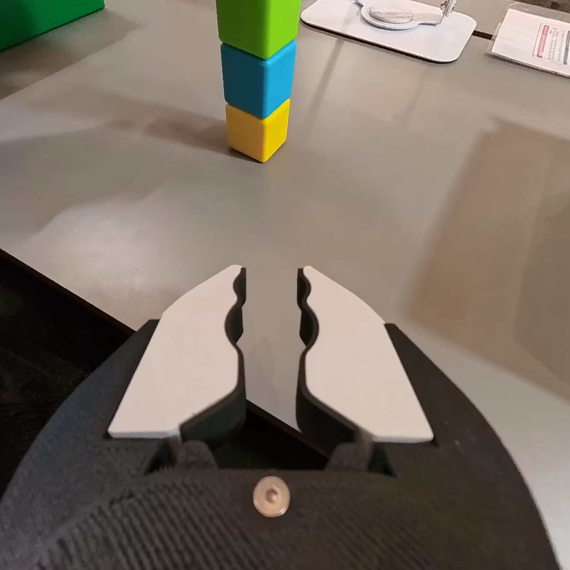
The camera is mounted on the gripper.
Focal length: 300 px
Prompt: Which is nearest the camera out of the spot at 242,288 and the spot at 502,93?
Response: spot at 242,288

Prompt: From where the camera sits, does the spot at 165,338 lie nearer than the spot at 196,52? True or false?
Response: True

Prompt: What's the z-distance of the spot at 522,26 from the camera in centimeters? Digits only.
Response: 47.1

